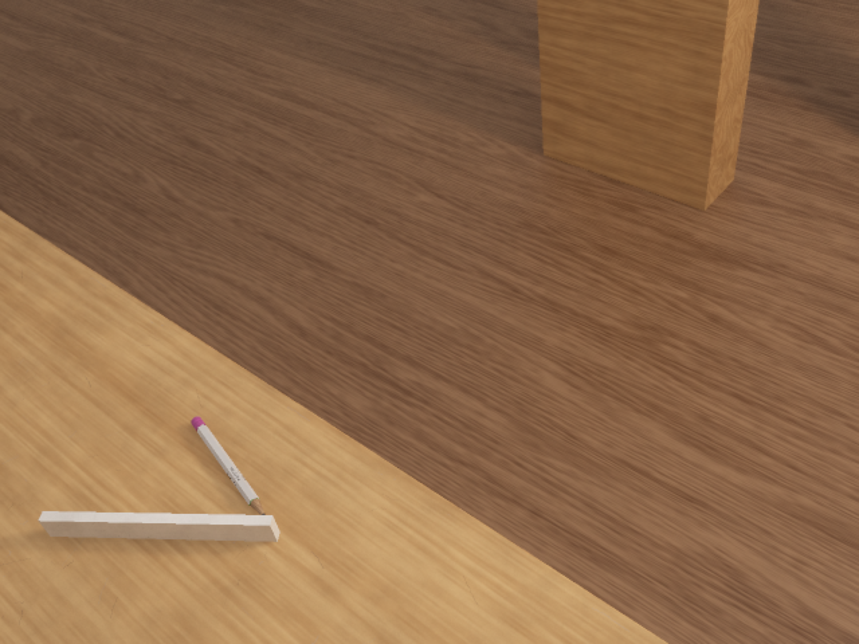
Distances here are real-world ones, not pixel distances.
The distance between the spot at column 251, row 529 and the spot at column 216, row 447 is 0.10 m.
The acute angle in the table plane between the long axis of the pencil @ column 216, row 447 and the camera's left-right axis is 54 degrees.
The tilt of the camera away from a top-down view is 46 degrees.
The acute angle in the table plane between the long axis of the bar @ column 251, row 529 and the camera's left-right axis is 6 degrees.
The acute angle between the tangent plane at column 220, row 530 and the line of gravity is 2 degrees.
